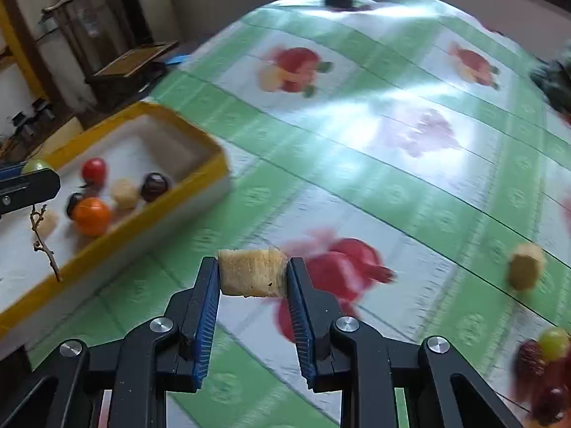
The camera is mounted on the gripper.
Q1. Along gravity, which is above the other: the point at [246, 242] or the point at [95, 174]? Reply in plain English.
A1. It's the point at [95, 174].

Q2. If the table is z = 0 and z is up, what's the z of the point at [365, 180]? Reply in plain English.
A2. Its height is 0.0 cm.

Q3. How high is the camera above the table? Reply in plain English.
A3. It's 19.3 cm up.

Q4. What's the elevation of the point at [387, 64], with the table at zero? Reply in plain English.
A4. Its height is 1.6 cm.

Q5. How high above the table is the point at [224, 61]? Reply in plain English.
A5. Its height is 3.1 cm.

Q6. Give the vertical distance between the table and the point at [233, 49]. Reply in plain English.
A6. It's 3.8 cm up.

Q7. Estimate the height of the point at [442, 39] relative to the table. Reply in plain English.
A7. Its height is 3.1 cm.

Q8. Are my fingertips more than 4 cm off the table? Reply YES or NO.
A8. YES

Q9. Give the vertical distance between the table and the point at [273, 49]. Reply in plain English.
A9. It's 3.6 cm up.

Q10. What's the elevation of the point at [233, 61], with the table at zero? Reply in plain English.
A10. It's 3.0 cm up.

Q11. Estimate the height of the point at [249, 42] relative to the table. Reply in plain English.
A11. Its height is 4.1 cm.

